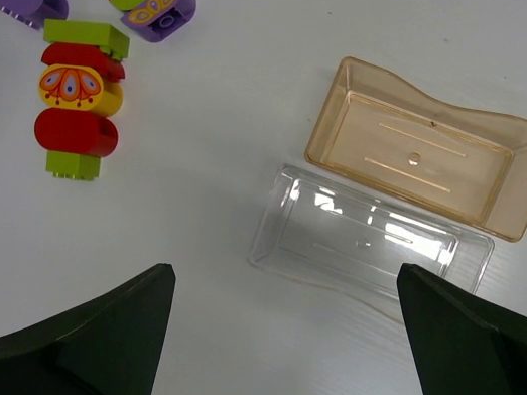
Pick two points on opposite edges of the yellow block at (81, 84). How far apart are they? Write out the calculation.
True size: about 3.8 cm
Opposite edges: (77, 109), (85, 67)
Size in pixels = sqrt((85 - 77)^2 + (109 - 67)^2) = 43 px
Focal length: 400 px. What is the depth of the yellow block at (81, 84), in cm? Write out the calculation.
Distance from the camera = focal length * true size / size in pixels = 400 * 3.8 / 43 = 35.3 cm
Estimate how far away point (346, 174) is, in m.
0.34
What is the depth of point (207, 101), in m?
0.36
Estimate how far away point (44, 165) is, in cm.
38.6
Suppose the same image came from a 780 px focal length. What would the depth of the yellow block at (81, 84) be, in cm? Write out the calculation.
Distance from the camera = focal length * true size / size in pixels = 780 * 3.8 / 43 = 68.9 cm
